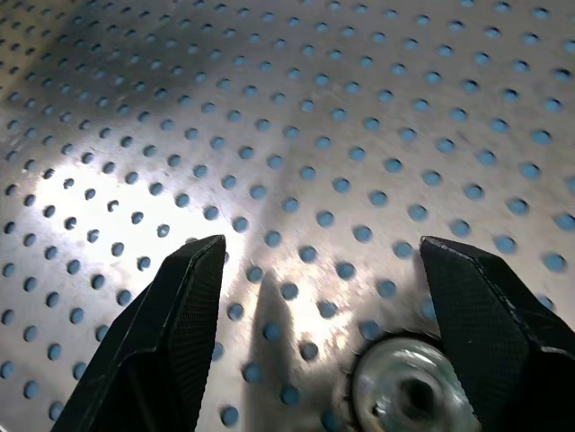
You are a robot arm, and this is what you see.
Point [513, 22] lies at roughly 15.0 cm from the camera.
Point [173, 397] lies at roughly 6.3 cm from the camera.
Point [352, 193] lies at roughly 13.5 cm from the camera.
Point [14, 145] lies at roughly 18.2 cm from the camera.
Point [464, 329] lies at roughly 7.9 cm from the camera.
Point [294, 18] lies at roughly 17.7 cm from the camera.
The real-world distance between point [545, 67] and point [14, 145] is approximately 24.9 cm.
